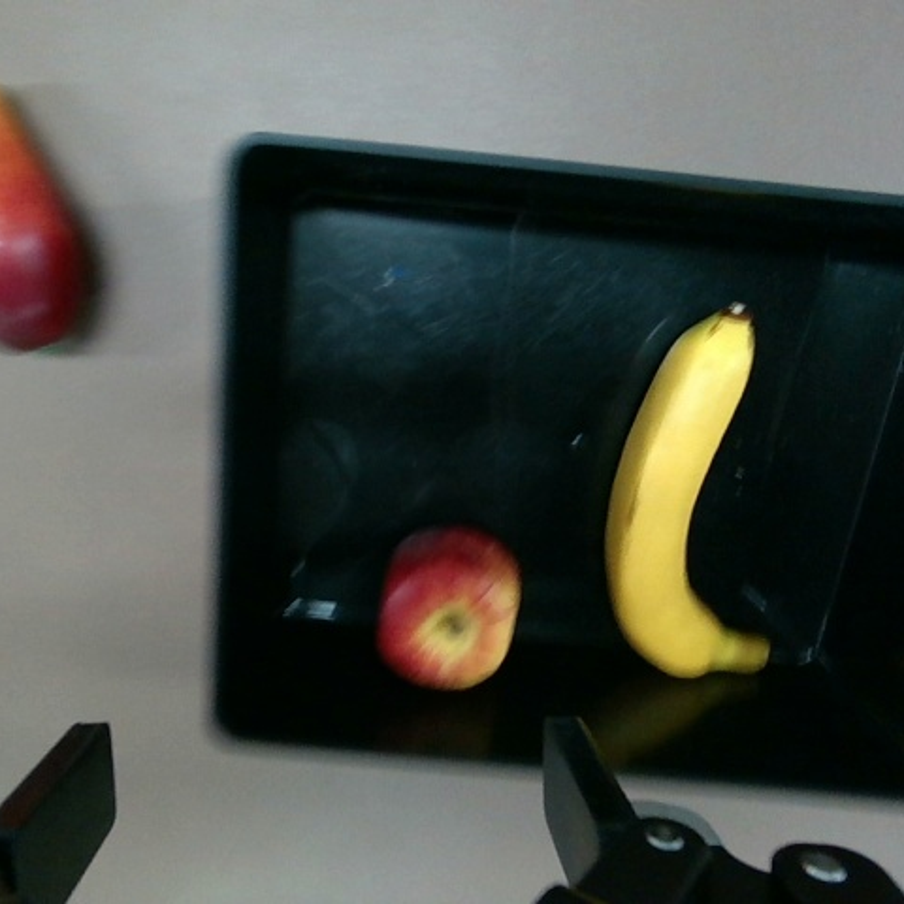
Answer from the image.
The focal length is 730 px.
Q1. Cropping in from just one edge, from which edge, top or bottom, would the apple at (451,594) survive longer than the banana at (688,405)?
A1. top

Q2. Suppose someone pokes the banana at (688,405) so it slides right in the picture; does it go toward the centre or away from the centre of the frame?
A2. away from the centre

Q3. If a cover slid in from the right edge of the image, would the banana at (688,405) be hidden after or before the apple at (451,594)?
A3. before

